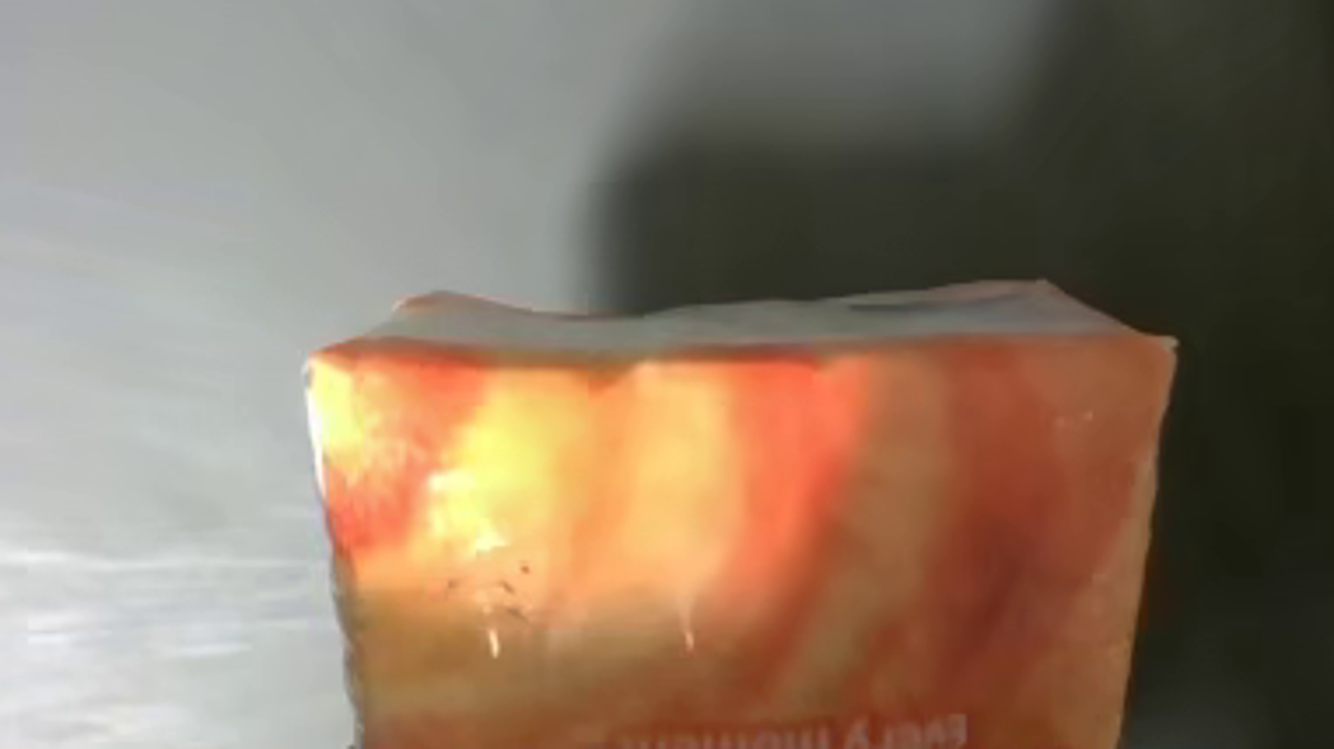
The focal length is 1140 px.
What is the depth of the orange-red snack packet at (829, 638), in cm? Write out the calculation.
Real size ≈ 4.6 cm
Opposite edges: (347, 645), (1128, 635)
Size in pixels = √((1128 − 347)² + (645 − 635)²) = 781 px
Distance = focal length × real size ÷ size in pixels = 1140 × 4.6 ÷ 781 = 6.7 cm
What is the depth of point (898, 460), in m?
0.07
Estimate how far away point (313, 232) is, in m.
0.11
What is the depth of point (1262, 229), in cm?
11.8
